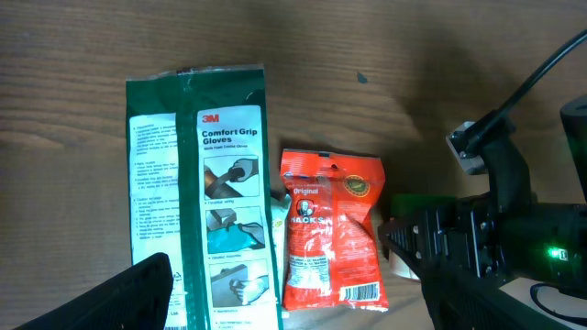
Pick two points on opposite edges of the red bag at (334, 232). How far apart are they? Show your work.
True size ≈ 15.4 cm
Opposite edges: (332, 153), (336, 305)
Apparent size = √((336 - 332)² + (305 - 153)²) = 152 px
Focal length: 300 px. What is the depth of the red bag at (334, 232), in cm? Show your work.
Distance = focal length × true size / apparent size = 300 × 15.4 / 152 = 30.4 cm
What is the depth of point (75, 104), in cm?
28.8
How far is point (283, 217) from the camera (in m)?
0.29
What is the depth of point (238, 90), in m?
0.29
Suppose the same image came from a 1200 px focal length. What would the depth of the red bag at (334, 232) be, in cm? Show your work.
Distance = focal length × true size / apparent size = 1200 × 15.4 / 152 = 121.6 cm
